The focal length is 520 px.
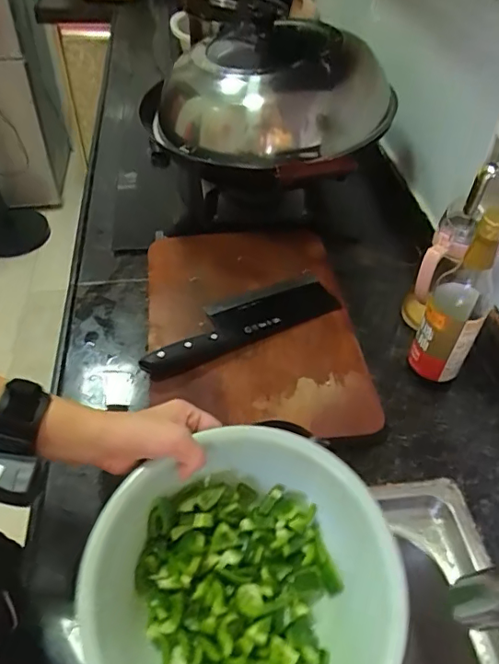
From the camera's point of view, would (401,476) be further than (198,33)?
No

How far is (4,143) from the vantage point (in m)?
1.86

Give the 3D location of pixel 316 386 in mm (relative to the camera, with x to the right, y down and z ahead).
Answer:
(82, 67, 637)

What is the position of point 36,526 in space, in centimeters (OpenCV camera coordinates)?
(-21.7, 19.8, 52.5)

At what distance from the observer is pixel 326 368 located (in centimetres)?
65.0

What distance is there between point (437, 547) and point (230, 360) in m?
0.31

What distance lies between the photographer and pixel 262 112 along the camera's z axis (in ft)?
2.51

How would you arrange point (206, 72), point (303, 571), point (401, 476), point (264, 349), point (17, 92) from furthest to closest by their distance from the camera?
1. point (17, 92)
2. point (206, 72)
3. point (264, 349)
4. point (401, 476)
5. point (303, 571)

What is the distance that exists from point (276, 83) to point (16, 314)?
1640 millimetres

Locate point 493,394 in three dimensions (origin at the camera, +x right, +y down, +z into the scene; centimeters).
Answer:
(32.2, 8.3, 68.0)

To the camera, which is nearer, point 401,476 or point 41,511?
point 41,511

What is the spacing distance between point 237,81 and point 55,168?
1612 mm

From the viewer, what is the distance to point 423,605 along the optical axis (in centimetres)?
58.6

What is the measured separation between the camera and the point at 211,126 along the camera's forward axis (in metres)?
0.82

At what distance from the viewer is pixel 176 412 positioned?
453 mm

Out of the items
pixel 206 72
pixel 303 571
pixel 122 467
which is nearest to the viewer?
pixel 122 467

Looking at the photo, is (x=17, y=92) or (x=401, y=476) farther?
(x=17, y=92)

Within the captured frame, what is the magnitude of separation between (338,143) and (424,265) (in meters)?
0.25

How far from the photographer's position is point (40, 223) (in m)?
2.01

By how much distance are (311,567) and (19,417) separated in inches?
11.58

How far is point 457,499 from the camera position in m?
0.57

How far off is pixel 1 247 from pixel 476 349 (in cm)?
185.9

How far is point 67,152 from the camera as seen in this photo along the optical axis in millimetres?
2243
